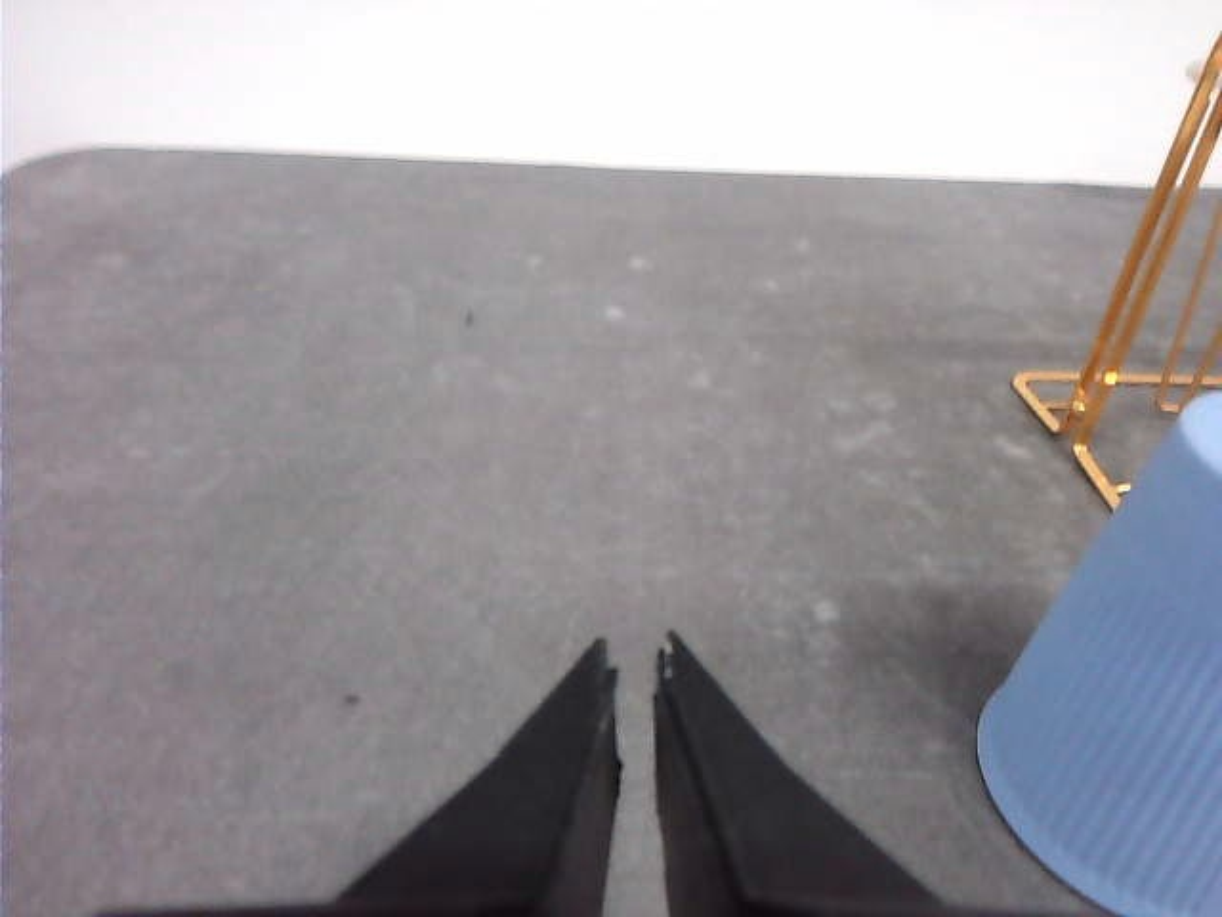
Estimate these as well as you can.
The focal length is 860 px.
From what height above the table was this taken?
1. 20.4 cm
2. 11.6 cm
1
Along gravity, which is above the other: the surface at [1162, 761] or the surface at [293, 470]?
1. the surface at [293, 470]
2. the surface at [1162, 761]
2
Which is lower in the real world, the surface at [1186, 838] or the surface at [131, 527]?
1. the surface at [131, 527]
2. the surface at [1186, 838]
1
